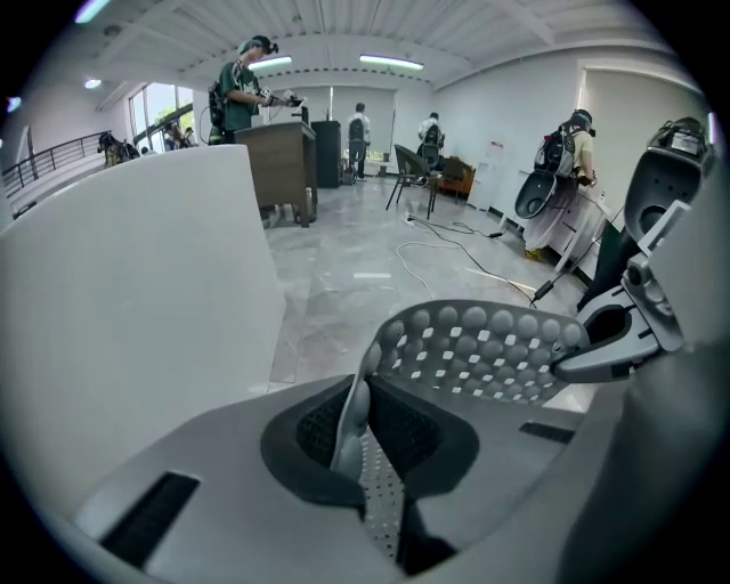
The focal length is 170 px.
Would you say the bath mat located at (491, 349) lies more than 70 millimeters from where the camera is? (yes/no) yes
Depth reading at the point at (290, 291) (mm)? Reply in plain English. The camera sees the point at (290, 291) at a depth of 743 millimeters.
The bath mat located at (491, 349) and the point at (290, 291): distance (mm)? Reply in plain English. distance from the bath mat located at (491, 349) to the point at (290, 291) is roughly 756 millimeters
Work out how far the point at (272, 172) is from the camera's viewpoint. In mm, please. Reply in plain English. From the viewpoint of this photo, the point at (272, 172) is 947 millimeters away.
Distance of the point at (313, 378) from camera < 200 millimeters? (yes/no) no
does the point at (290, 307) sit closer to the lens than the point at (284, 161) does
(yes/no) yes
Tell me the distance from the viewpoint to the point at (340, 192). In mm, please. Reply in plain English. Looking through the camera, the point at (340, 192) is about 2246 millimeters away.
